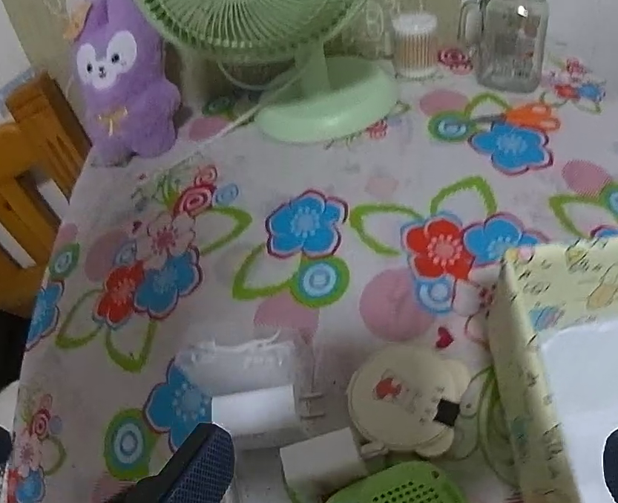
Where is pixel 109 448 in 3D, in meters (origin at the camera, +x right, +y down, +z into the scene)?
(-0.171, 0.150, 0.323)

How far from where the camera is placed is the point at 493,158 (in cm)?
41.8

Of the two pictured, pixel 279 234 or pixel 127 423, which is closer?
pixel 127 423

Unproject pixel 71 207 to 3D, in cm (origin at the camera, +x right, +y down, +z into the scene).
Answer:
(-31.9, -6.4, 54.8)

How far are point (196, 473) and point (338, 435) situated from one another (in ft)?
0.577

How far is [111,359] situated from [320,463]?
0.230 metres

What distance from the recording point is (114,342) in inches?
15.24

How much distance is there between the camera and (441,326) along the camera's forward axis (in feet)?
1.048

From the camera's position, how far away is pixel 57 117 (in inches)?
21.94

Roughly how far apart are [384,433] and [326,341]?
0.282 feet

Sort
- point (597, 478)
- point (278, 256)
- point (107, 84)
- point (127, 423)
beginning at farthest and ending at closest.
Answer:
point (107, 84), point (278, 256), point (127, 423), point (597, 478)

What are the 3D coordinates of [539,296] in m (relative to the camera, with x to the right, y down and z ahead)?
(0.136, 0.026, 0.245)

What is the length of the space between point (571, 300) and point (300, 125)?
13.66 inches

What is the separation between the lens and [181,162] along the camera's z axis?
1.754 ft

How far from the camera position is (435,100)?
50.1cm

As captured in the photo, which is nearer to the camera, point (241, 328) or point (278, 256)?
point (241, 328)

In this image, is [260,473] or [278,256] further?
[278,256]

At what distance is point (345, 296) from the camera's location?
35.6 centimetres

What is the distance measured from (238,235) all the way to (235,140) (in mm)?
158

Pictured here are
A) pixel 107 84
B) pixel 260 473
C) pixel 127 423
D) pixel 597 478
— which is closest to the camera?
pixel 597 478

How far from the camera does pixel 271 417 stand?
262 mm

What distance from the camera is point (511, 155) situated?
41.5 centimetres

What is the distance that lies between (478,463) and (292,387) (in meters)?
0.127
